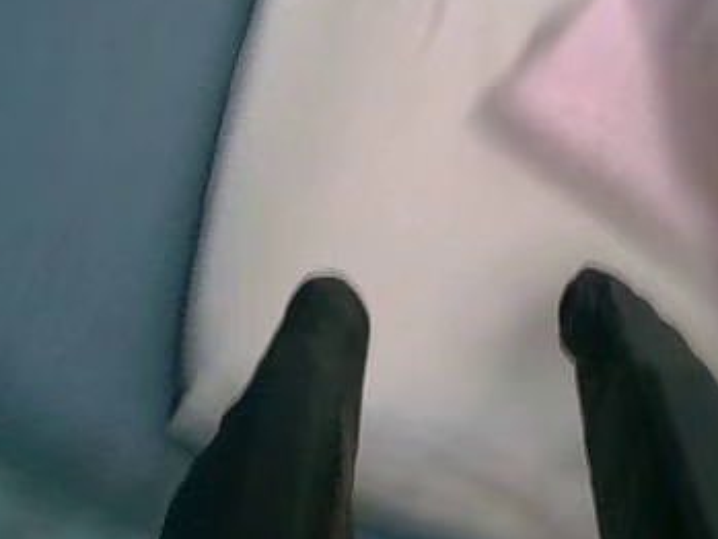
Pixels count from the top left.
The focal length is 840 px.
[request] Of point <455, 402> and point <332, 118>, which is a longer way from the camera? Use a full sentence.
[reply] Of point <455, 402> and point <332, 118>, the one farther from the camera is point <332, 118>.
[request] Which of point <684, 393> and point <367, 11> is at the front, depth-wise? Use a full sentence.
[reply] When point <684, 393> and point <367, 11> are compared by distance to the camera, the closer is point <684, 393>.
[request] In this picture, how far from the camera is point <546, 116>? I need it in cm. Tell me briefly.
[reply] The depth of point <546, 116> is 39.0cm.
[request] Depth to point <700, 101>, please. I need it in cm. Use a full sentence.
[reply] Relative to the camera, point <700, 101> sits at a depth of 34.6cm.
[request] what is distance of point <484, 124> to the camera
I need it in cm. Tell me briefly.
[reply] The depth at point <484, 124> is 41.1cm.
